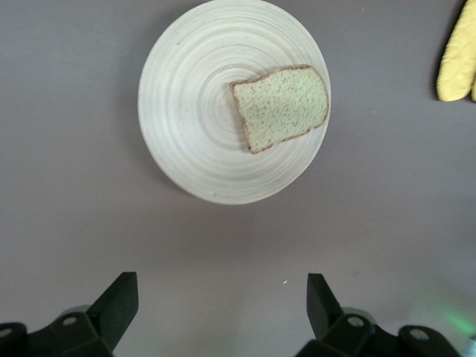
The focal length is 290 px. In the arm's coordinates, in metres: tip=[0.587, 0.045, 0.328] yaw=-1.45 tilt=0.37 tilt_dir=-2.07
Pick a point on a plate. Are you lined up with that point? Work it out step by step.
Plate: pixel (224, 42)
Going straight down, the gripper lands at: (174, 168)
Gap right in the picture ≈ 0.087 m
Gap up in the picture ≈ 0.180 m
Picture right, in the arm's axes = (cos(yaw), sin(yaw)) = (cos(-1.45), sin(-1.45)) = (0.121, -0.993)
Picture up, in the arm's axes = (-sin(yaw), cos(yaw)) = (0.993, 0.121)
Move = gap right · picture right + gap up · picture up = 0.087 · (0.121, -0.993) + 0.180 · (0.993, 0.121) = (0.189, -0.065) m
Target = tip + move = (0.587, 0.045) + (0.189, -0.065) = (0.776, -0.020) m
Distance to move = √(0.189² + (-0.065)²) = 0.200 m
Lined up (within 0.02 m)? 0.200 ≥ 0.02, so no
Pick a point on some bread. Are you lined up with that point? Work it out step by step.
Bread: pixel (283, 104)
Going straight down, the gripper lands at: (174, 168)
Gap right in the picture ≈ 0.177 m
Gap up in the picture ≈ 0.090 m
Picture right, in the arm's axes = (cos(yaw), sin(yaw)) = (cos(-1.45), sin(-1.45)) = (0.121, -0.993)
Picture up, in the arm's axes = (-sin(yaw), cos(yaw)) = (0.993, 0.121)
Move = gap right · picture right + gap up · picture up = 0.177 · (0.121, -0.993) + 0.090 · (0.993, 0.121) = (0.111, -0.165) m
Target = tip + move = (0.587, 0.045) + (0.111, -0.165) = (0.698, -0.120) m
Distance to move = √(0.111² + (-0.165)²) = 0.199 m
Lined up (within 0.02 m)? 0.199 ≥ 0.02, so no
